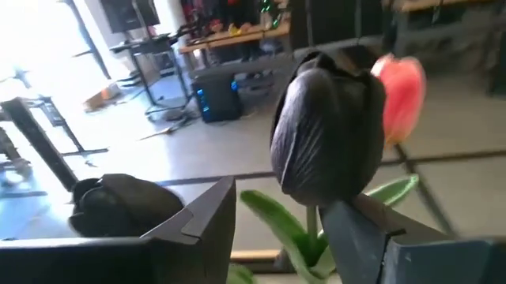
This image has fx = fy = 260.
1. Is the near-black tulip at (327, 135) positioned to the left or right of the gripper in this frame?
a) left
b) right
b
